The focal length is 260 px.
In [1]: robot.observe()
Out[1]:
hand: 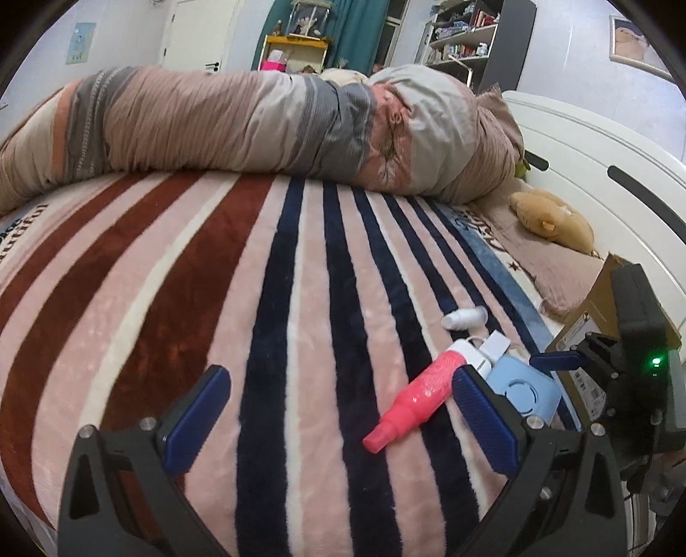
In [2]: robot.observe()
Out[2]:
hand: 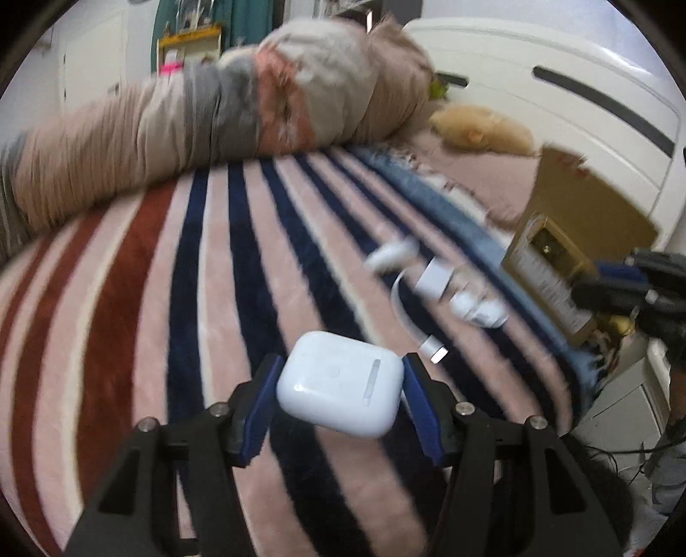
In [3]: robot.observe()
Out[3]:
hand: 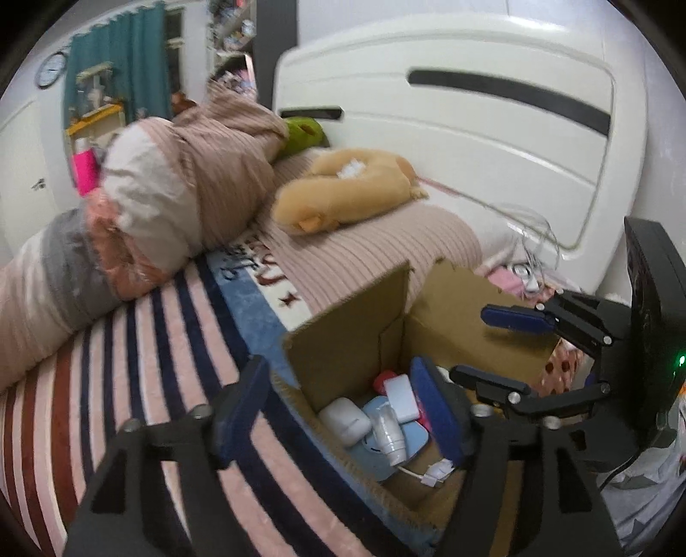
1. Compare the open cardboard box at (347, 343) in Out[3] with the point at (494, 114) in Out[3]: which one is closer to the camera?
Of the open cardboard box at (347, 343) in Out[3] and the point at (494, 114) in Out[3], the one in front from the camera's view is the open cardboard box at (347, 343) in Out[3].
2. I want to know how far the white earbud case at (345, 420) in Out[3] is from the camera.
From where the picture was taken, the white earbud case at (345, 420) in Out[3] is about 24.0 cm away.
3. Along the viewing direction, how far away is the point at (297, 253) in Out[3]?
The distance from the camera to the point at (297, 253) in Out[3] is 48.6 cm.
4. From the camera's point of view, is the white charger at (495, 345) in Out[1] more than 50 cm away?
no
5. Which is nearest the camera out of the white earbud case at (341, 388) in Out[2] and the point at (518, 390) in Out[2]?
Checking the white earbud case at (341, 388) in Out[2] against the point at (518, 390) in Out[2], the one with less depth is the white earbud case at (341, 388) in Out[2].
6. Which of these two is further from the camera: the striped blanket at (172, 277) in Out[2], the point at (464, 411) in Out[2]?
Between the striped blanket at (172, 277) in Out[2] and the point at (464, 411) in Out[2], the object deeper in the scene is the striped blanket at (172, 277) in Out[2].
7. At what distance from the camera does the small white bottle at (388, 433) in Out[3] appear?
The camera is separated from the small white bottle at (388, 433) in Out[3] by 22.1 cm.
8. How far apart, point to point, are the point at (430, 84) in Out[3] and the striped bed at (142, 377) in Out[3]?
The point at (430, 84) in Out[3] and the striped bed at (142, 377) in Out[3] are 88.4 cm apart.
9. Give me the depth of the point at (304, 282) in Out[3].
Relative to the camera, the point at (304, 282) in Out[3] sits at a depth of 43.8 cm.
